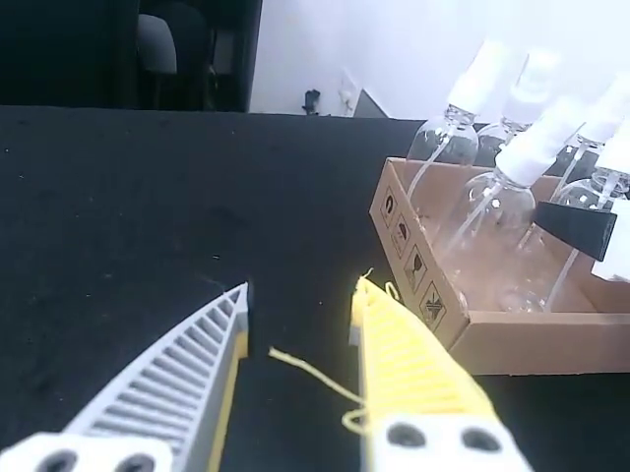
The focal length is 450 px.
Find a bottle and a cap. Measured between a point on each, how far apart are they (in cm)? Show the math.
Bottle: pixel (530, 92), depth ≈ 26.0 cm
Cap: pixel (475, 84), depth ≈ 25.6 cm
Difference across the image ≈ 3.3 cm
Depth difference = 26.0 − 25.6 = 0.4 cm
Distance = √(difference across the image² + depth difference²) = √(3.3² + 0.4²) = 3.3 cm
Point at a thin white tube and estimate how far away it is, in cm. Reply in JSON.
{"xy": [440, 147], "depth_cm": 28.9}
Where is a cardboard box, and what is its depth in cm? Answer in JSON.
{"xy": [585, 338], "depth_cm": 25.1}
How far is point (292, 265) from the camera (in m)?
0.32
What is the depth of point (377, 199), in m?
0.36
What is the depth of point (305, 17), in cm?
169.2
